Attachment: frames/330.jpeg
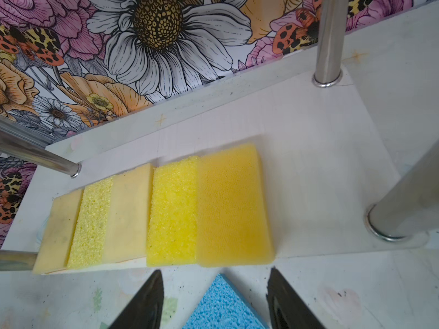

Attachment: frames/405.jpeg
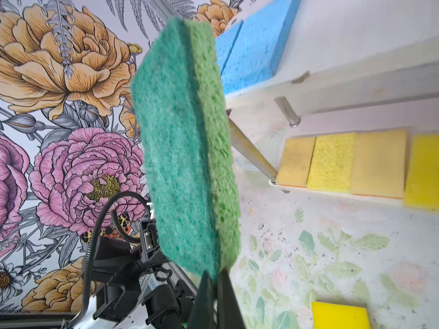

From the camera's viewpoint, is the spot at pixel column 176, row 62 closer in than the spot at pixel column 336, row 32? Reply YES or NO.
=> YES
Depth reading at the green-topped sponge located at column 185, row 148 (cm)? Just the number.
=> 8.7
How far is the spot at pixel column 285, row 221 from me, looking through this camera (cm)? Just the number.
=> 47.2
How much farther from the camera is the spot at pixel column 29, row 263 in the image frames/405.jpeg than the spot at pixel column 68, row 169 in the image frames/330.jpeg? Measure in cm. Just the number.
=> 15.2
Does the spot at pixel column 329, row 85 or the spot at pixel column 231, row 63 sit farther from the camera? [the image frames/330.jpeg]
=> spot at pixel column 231, row 63
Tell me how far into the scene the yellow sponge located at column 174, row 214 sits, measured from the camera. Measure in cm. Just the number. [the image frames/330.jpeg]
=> 21.3
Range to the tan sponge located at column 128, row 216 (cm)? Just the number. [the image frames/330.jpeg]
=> 23.8
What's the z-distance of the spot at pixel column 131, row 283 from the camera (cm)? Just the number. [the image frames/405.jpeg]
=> 33.6
